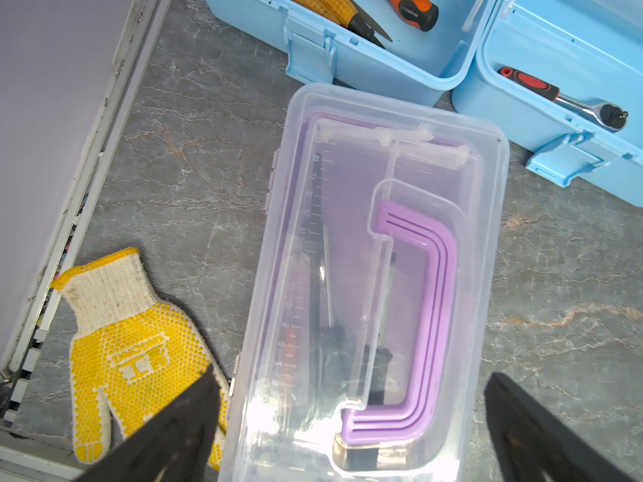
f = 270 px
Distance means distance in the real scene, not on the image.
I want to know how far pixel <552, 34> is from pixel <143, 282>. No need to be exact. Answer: 20 inches
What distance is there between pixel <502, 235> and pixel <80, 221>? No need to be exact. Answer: 17 inches
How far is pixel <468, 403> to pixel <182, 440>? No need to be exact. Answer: 6 inches
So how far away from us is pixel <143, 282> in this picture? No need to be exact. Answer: 11 inches
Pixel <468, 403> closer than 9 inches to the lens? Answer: yes
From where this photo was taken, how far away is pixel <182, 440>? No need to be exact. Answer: 3 inches
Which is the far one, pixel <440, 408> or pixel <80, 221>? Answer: pixel <80, 221>
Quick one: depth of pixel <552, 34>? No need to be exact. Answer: 11 inches
